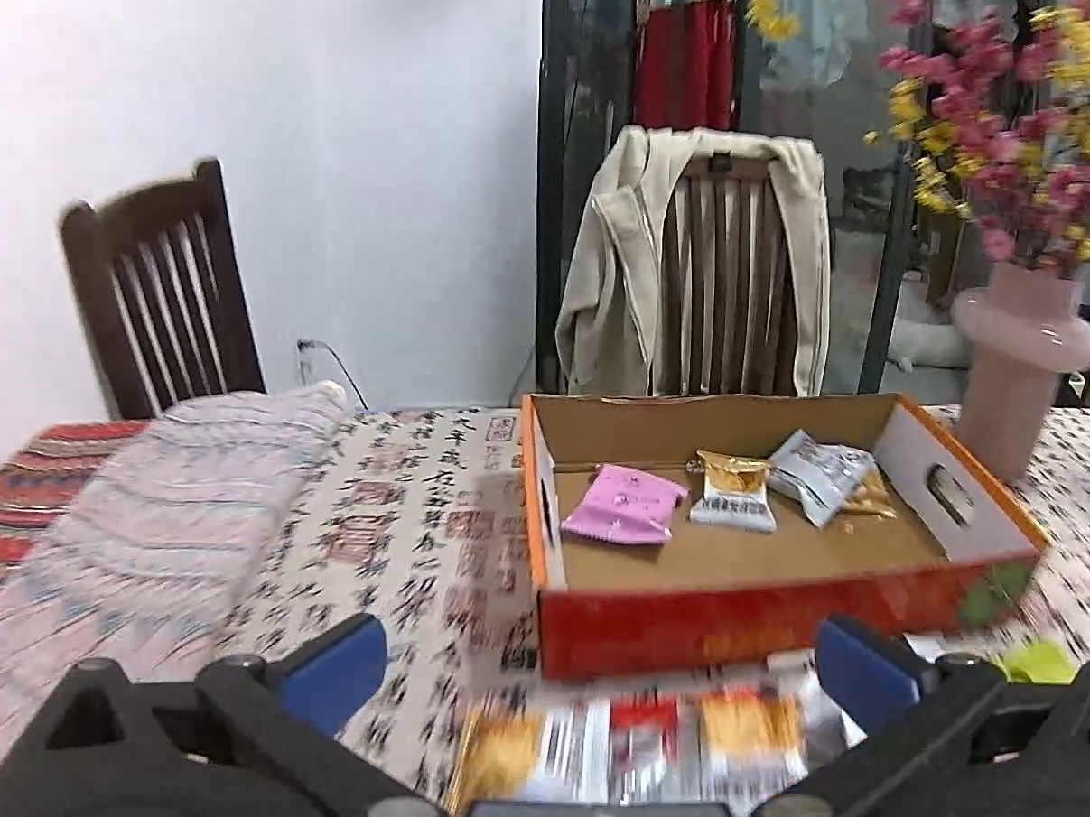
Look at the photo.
- Would the pink packet at pixel (x=624, y=505) turn out too wide for fingers spreading to 1.5 in?
- yep
- From the camera's view, to reach the gold-and-white packet at pixel (x=734, y=492), which way must the pink vase travel horizontally?
- left
- I need the pink vase at the pink packet at pixel (x=624, y=505). Do I move it left or right in the picture?
- left
- Getting the open orange cardboard box at pixel (x=660, y=632) to the pink vase means moving it which way on screen, right or left?
- right
- Direction in the image for moving the open orange cardboard box at pixel (x=660, y=632) to the gold-and-white packet at pixel (x=734, y=492)? Answer up or down.
- up
